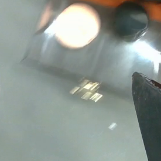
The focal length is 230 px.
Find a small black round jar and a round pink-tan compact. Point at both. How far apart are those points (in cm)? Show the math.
Small black round jar: pixel (130, 20), depth ≈ 29.1 cm
Round pink-tan compact: pixel (75, 26), depth ≈ 31.0 cm
Offset across the image ≈ 6.8 cm
Depth offset = 31.0 − 29.1 = 1.9 cm
Distance = √(offset across the image² + depth offset²) = √(6.8² + 1.9²) = 7.1 cm
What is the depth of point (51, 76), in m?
0.321
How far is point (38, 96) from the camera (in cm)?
31.7
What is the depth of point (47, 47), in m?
0.332
